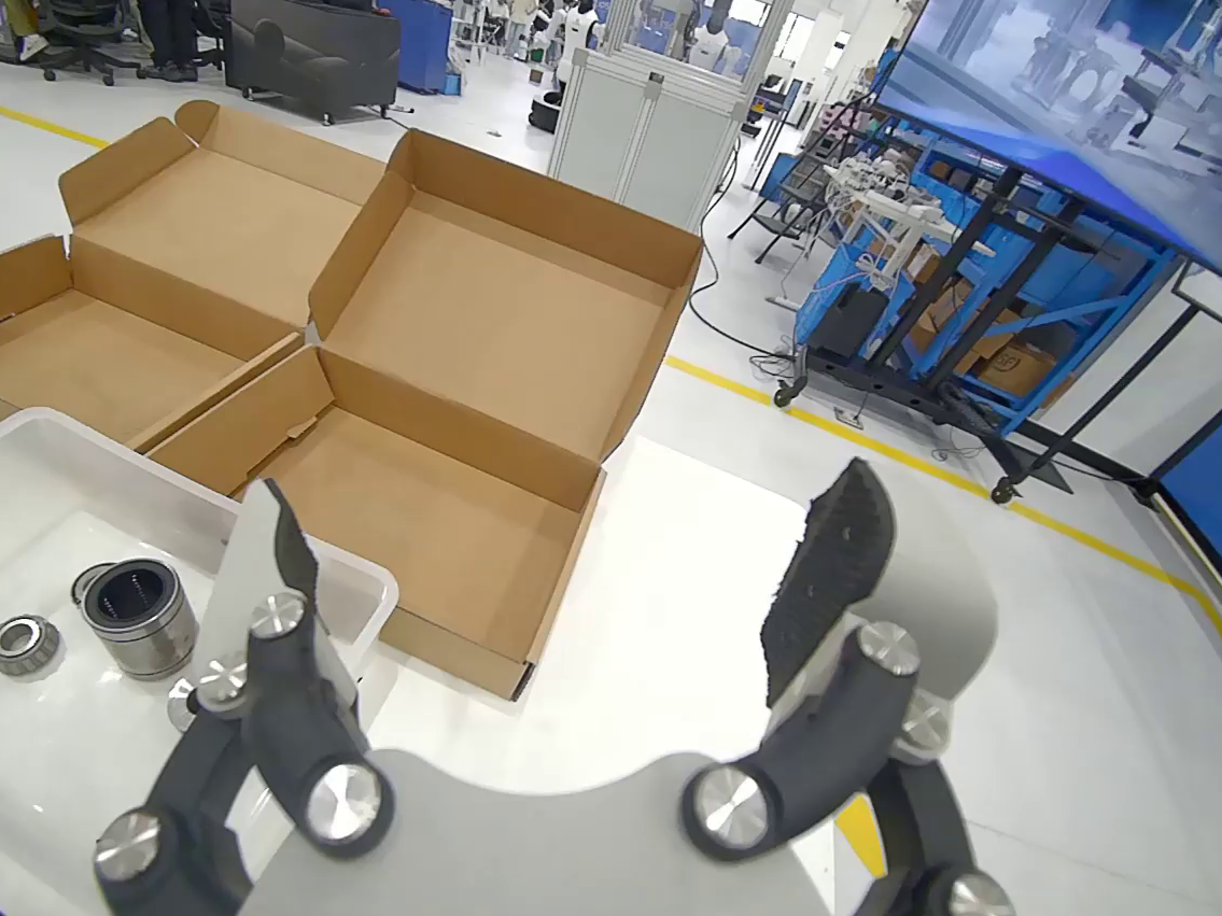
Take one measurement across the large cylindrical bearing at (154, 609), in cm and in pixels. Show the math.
Actual size ≈ 5.4 cm
Edges: (105, 646), (182, 589)
Apparent size = √((182 − 105)² + (646 − 589)²) = 96 px
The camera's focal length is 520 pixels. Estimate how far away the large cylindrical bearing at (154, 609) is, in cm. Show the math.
Depth = focal length × actual size / apparent size = 520 × 5.4 / 96 = 29.2 cm
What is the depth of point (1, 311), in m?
0.495
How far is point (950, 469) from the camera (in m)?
2.038
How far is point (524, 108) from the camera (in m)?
4.885
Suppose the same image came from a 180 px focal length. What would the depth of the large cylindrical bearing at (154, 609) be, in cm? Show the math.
Depth = focal length × actual size / apparent size = 180 × 5.4 / 96 = 10.1 cm
